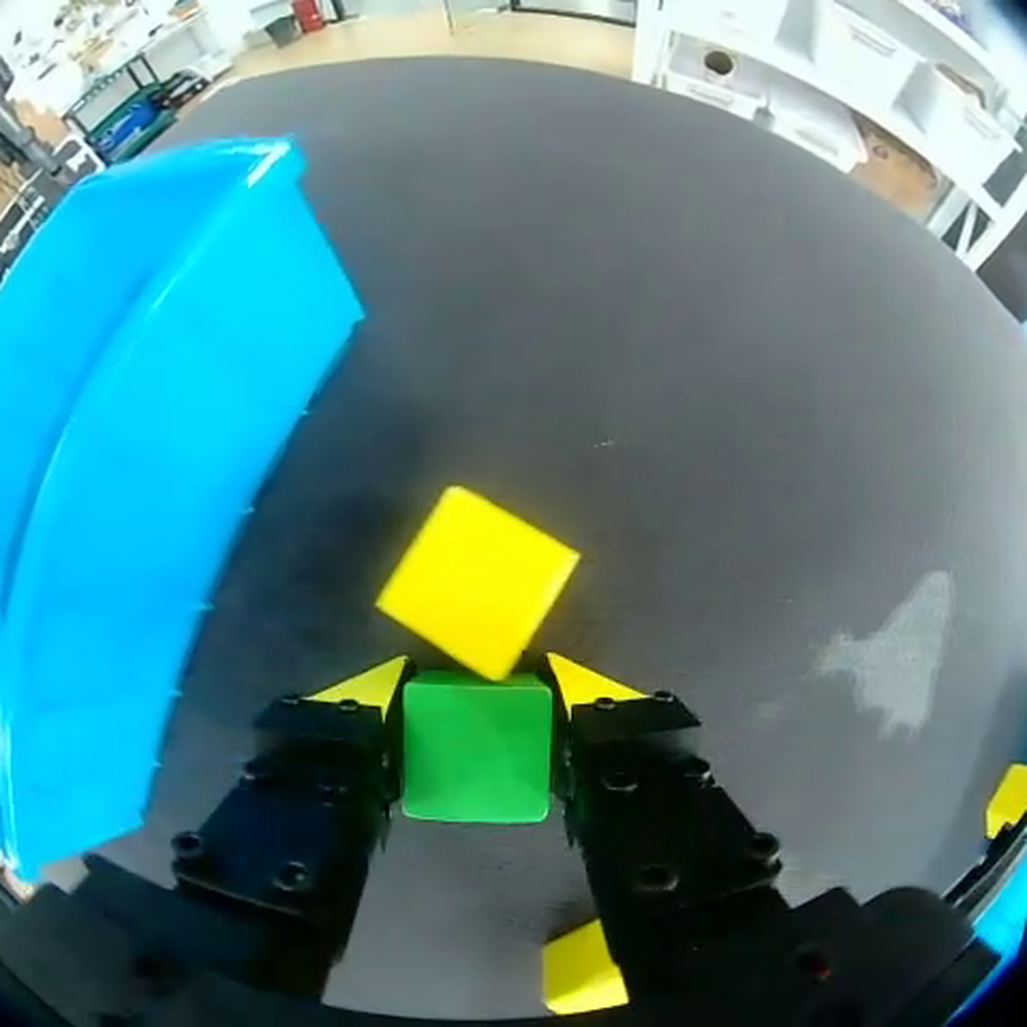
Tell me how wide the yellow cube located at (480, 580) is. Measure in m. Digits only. 0.029
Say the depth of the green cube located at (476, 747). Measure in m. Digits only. 0.086
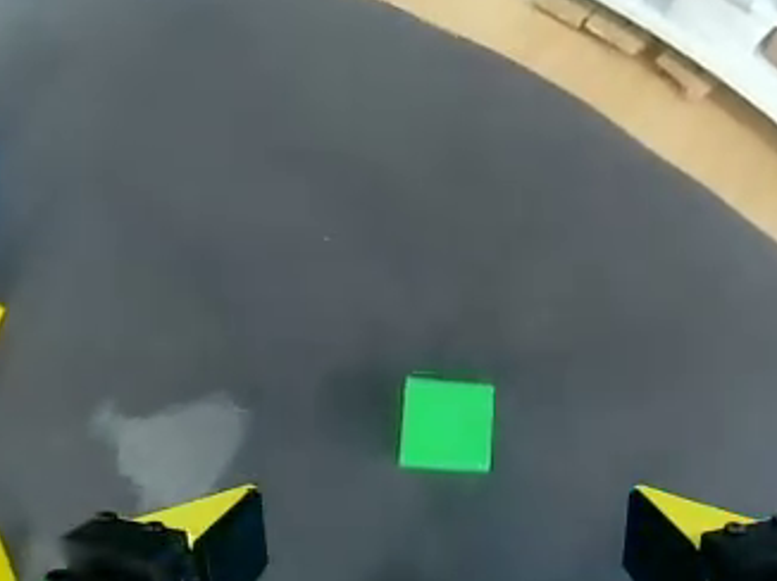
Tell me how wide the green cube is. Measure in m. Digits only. 0.029
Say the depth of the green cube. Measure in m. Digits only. 0.161
